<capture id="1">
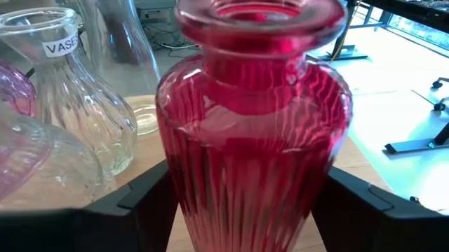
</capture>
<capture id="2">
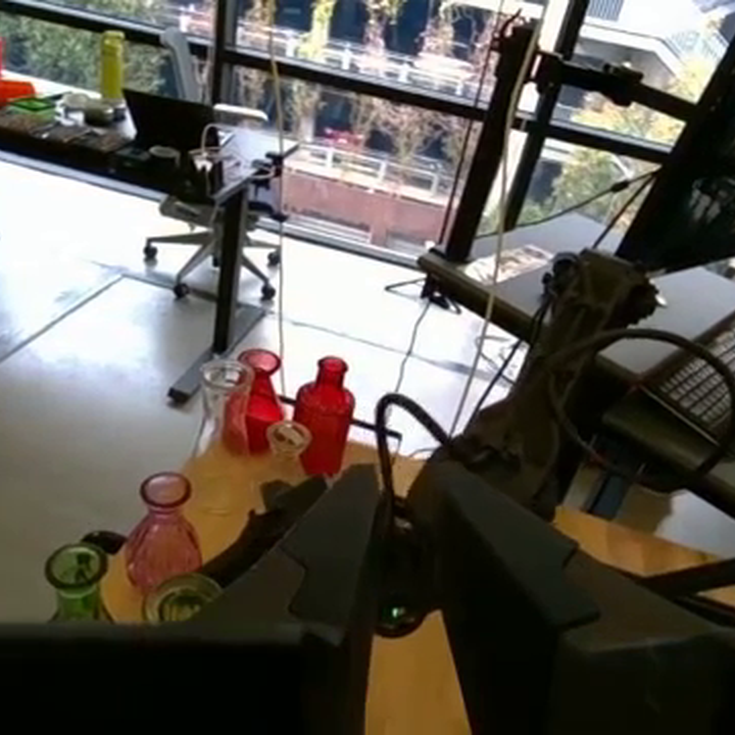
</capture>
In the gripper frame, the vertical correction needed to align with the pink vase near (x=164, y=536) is 23.3cm down.
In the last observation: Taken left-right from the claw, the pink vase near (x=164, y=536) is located 14.5cm left.
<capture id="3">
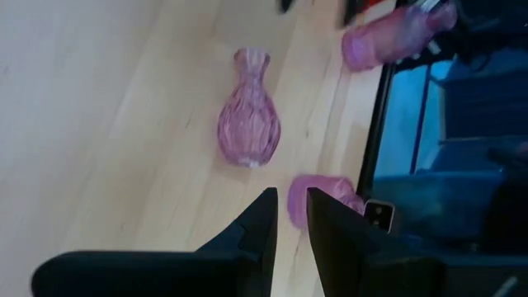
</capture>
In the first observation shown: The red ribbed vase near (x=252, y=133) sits 5.5cm from the gripper's fingertips.
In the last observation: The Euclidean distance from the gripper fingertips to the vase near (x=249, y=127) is 14.6cm.
